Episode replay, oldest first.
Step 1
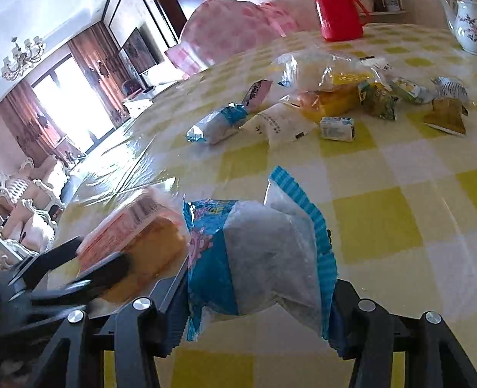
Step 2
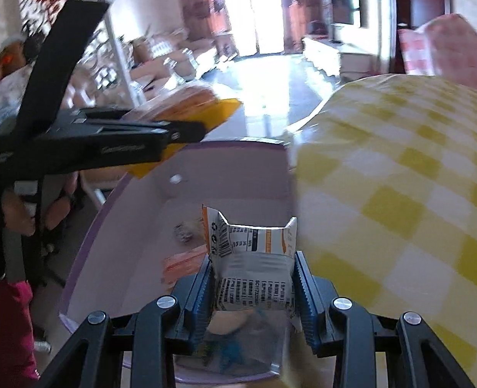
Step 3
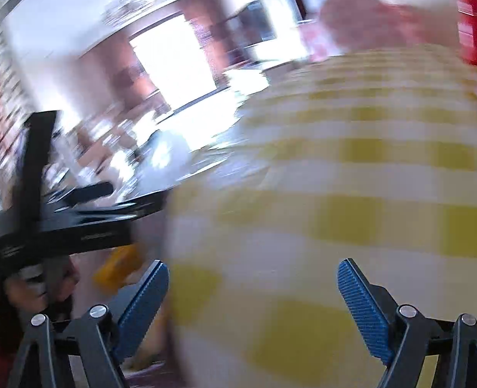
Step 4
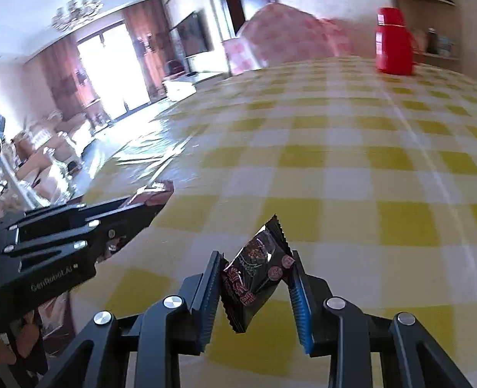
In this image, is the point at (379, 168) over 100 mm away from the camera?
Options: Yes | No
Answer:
Yes
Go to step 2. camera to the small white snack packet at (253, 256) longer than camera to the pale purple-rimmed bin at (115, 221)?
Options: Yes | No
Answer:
No
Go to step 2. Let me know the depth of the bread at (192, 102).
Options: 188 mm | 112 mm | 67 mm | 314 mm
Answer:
188 mm
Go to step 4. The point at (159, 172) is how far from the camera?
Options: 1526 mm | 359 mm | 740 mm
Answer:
359 mm
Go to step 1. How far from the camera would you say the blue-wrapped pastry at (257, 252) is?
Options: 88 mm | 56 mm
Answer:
88 mm
